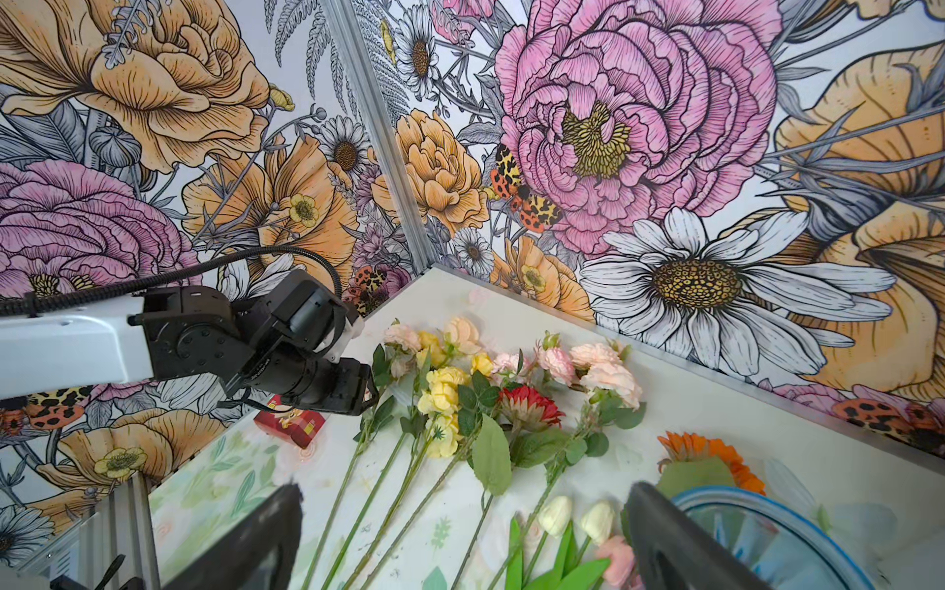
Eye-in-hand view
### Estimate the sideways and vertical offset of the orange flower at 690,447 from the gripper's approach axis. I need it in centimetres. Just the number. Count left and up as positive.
[-25.2, -20.7]

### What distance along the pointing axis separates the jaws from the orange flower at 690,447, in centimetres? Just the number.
20.6

